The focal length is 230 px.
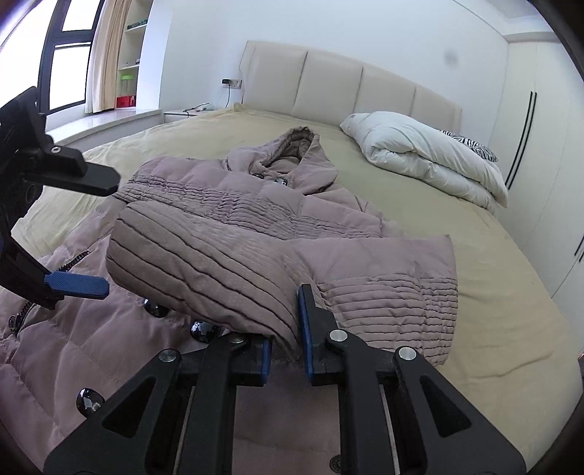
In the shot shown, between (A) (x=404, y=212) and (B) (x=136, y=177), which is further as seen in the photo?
(A) (x=404, y=212)

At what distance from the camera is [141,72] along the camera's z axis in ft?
4.32

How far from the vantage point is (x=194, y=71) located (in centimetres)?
153.8

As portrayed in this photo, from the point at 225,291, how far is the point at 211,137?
0.77m

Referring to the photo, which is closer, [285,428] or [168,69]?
[285,428]

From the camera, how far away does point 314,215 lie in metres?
0.34

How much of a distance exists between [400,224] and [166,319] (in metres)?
0.48

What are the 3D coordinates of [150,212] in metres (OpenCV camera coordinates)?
(-0.061, -0.011, 0.089)

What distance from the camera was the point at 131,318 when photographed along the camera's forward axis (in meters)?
0.15

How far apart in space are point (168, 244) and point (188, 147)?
24.29 inches

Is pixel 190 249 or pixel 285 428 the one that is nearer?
pixel 190 249

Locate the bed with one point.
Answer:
(493,329)

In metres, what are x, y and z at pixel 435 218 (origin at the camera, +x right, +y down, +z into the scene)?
(0.430, -0.052, 0.551)

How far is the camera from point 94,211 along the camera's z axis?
245mm

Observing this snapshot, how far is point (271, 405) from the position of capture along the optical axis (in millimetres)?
128

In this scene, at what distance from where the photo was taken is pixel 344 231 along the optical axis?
1.046 feet

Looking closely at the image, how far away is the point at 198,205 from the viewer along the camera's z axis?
0.30 metres

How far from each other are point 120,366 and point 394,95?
6.284 ft
